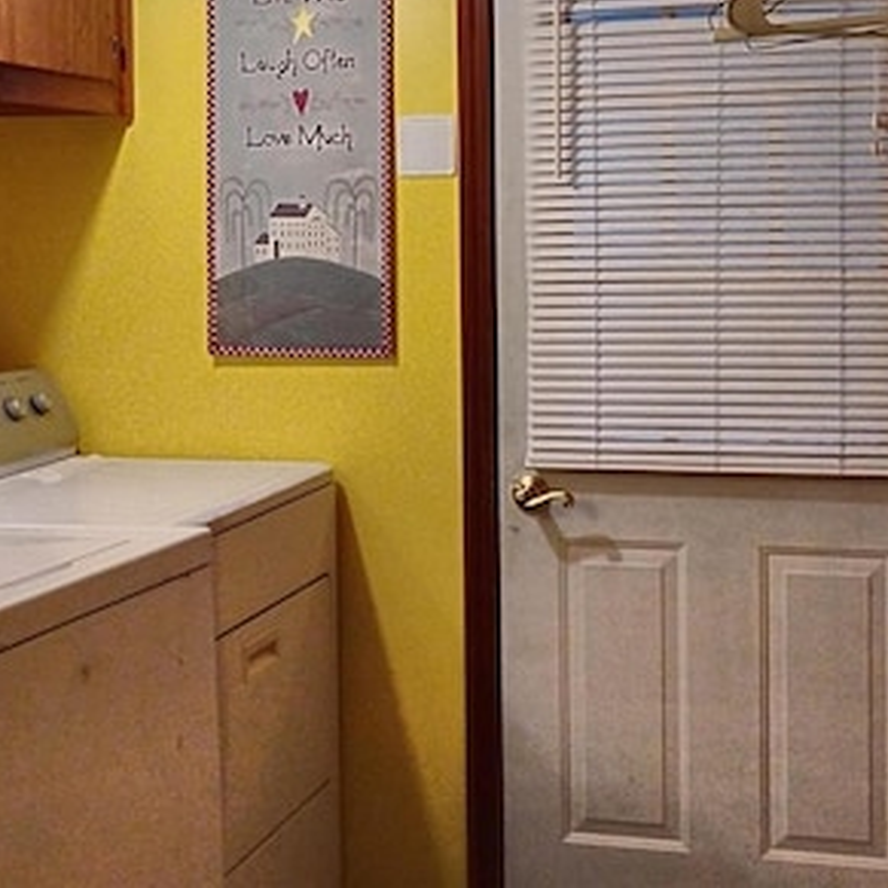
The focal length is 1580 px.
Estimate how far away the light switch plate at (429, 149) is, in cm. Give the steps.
Edge pixels: (425, 114), (425, 177)
True span ≈ 11.8 cm
Apparent span = 177 - 114 = 63 px
Depth = focal length · true span / apparent span = 1580 · 11.8 / 63 = 295.9 cm
